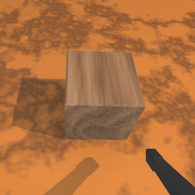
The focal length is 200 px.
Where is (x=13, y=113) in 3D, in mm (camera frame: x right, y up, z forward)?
(-89, -17, 200)

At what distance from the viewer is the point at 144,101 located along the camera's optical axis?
233mm

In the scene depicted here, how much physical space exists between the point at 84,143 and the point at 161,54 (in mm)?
179

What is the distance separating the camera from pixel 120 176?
0.177 metres

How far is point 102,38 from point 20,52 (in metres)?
0.121

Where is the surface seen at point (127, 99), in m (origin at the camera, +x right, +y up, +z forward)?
(0.023, -0.001, 0.152)

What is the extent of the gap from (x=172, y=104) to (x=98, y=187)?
0.129m

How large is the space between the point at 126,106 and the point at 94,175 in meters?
0.072

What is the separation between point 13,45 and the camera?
0.860 feet

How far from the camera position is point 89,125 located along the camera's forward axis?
17.0 centimetres

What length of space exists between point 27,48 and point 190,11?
0.308m

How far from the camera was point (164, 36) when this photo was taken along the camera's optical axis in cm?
31.9

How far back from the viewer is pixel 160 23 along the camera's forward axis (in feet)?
1.114

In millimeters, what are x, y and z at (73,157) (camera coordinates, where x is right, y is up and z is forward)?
(-22, -56, 181)

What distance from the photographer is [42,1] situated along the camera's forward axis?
13.34 inches

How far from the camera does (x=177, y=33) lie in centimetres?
32.6

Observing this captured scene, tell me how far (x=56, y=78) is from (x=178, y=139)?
0.153m

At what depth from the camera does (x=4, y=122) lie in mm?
193
